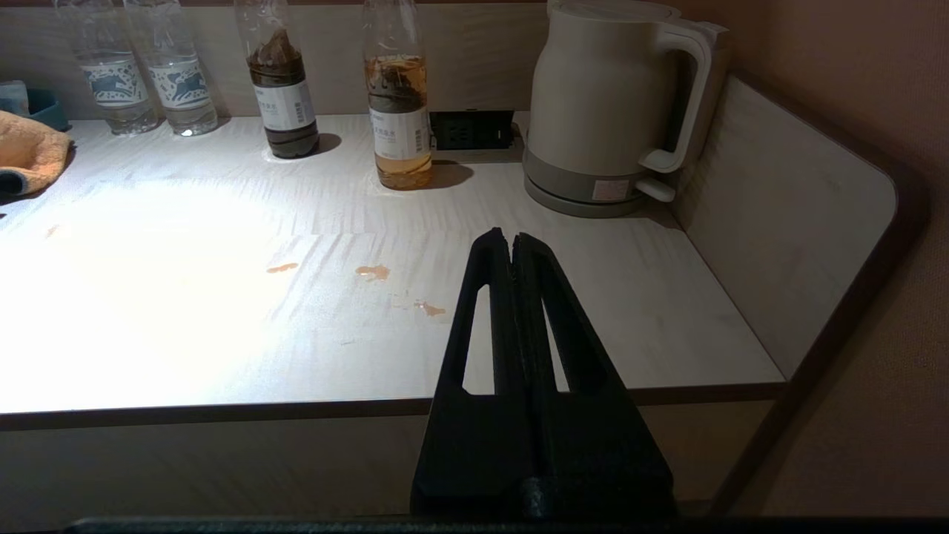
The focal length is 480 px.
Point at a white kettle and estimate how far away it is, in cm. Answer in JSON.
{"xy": [604, 73], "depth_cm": 41.1}
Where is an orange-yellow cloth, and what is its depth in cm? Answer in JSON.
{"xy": [34, 145], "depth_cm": 56.2}
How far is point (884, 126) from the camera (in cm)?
27.2
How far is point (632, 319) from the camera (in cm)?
37.9
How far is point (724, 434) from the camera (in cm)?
36.0
